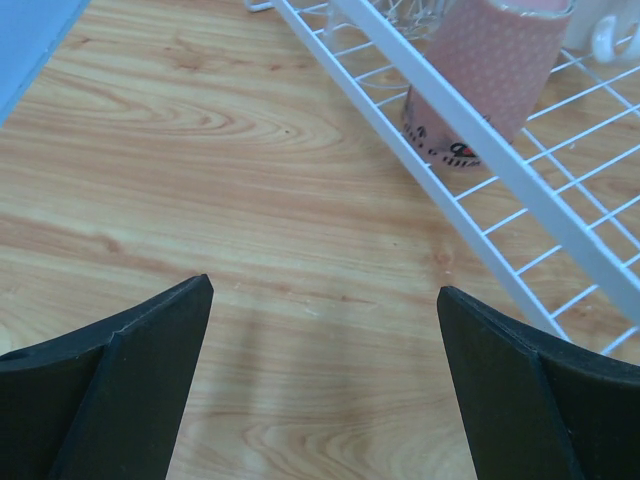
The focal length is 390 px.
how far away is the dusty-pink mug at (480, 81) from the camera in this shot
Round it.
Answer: 18 cm
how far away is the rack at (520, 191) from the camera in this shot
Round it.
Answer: 16 cm
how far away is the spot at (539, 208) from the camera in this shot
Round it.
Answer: 15 cm
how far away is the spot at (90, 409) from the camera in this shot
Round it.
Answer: 8 cm
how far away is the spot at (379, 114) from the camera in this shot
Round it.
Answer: 23 cm
